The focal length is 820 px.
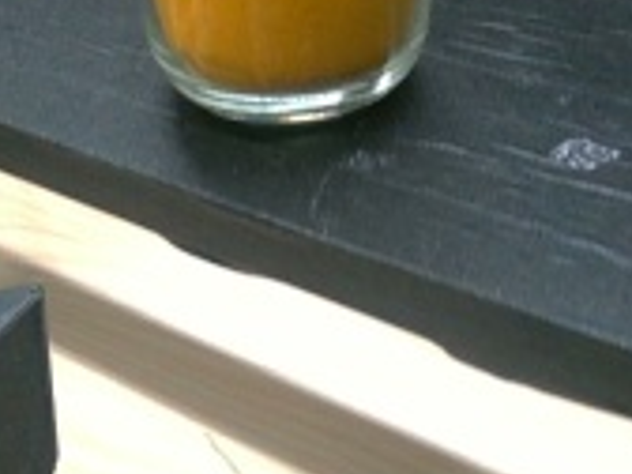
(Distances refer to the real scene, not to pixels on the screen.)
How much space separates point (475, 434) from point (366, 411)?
4.8cm

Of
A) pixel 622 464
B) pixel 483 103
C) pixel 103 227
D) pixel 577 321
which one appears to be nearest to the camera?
pixel 577 321

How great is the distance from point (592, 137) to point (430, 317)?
0.052 m

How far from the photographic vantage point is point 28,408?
8.7 cm

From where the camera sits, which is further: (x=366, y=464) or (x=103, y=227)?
(x=103, y=227)

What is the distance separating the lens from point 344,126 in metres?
0.167

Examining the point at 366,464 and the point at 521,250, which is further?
the point at 366,464

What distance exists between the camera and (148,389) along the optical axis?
1.219 feet

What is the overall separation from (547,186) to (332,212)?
0.130 ft

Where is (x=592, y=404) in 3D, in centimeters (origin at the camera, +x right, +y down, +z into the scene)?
(4.4, 2.7, 13.0)

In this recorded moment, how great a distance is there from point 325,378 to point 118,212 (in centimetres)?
22.0

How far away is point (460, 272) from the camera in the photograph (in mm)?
134

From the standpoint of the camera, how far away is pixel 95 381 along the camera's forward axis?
1.236ft

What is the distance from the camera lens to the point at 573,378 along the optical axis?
5.06 inches

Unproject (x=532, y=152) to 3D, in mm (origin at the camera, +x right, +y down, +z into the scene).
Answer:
(41, -16, 158)

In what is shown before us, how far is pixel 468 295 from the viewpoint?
132 mm

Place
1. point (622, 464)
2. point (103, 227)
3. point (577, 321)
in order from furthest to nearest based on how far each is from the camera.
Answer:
point (103, 227), point (622, 464), point (577, 321)

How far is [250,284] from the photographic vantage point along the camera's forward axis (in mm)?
422

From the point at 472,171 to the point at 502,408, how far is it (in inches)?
8.90

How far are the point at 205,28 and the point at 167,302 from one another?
0.909 ft

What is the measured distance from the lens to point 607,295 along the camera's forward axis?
0.129 metres

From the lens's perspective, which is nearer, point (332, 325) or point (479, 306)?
point (479, 306)

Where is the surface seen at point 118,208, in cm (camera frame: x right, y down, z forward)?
(-4.0, -0.6, 16.7)
